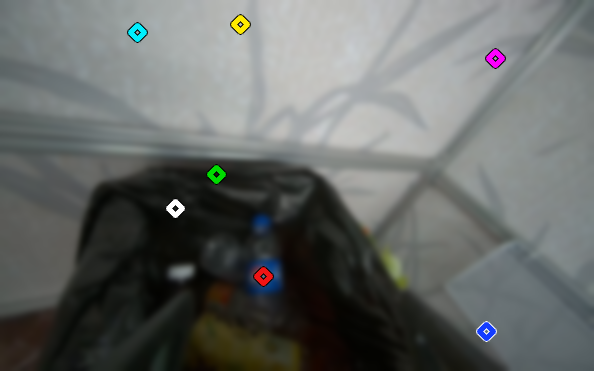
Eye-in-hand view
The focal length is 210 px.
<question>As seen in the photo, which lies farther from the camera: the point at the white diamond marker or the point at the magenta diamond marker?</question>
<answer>point at the magenta diamond marker</answer>
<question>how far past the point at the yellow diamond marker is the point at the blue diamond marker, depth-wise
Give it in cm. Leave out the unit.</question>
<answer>28.1</answer>
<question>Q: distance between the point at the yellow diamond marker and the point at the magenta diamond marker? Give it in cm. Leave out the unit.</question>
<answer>54.9</answer>
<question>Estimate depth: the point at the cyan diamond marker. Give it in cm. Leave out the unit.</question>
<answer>23.4</answer>
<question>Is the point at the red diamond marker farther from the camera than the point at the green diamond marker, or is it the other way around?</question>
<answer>point at the red diamond marker</answer>
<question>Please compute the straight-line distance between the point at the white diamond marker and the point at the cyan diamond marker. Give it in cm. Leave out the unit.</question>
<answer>19.1</answer>
